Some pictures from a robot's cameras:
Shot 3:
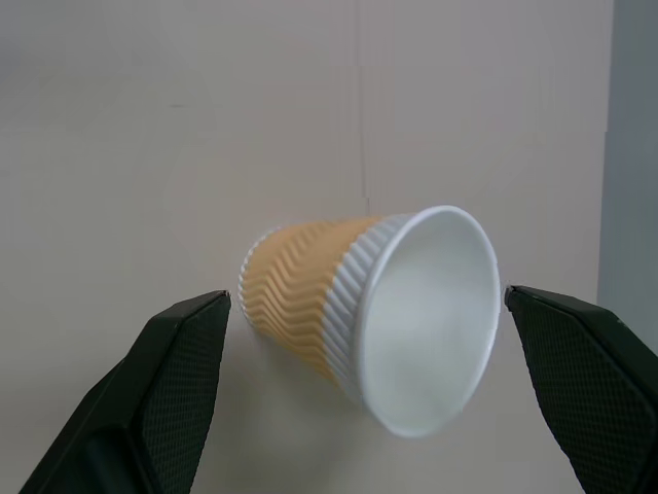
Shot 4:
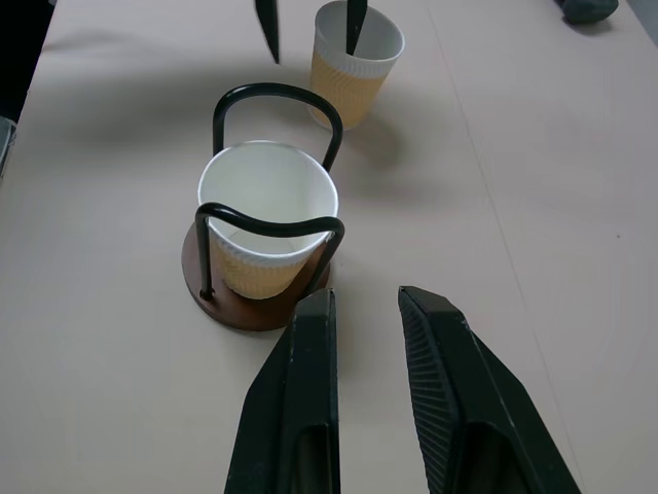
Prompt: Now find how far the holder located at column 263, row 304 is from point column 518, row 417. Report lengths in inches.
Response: ~8.9 in

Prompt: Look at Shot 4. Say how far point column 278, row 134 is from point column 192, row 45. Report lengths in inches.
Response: ~5.0 in

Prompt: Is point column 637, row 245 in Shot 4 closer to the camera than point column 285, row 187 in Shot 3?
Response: No

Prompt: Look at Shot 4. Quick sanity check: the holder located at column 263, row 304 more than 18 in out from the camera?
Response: No

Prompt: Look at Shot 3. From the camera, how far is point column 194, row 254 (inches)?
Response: ~6.5 in

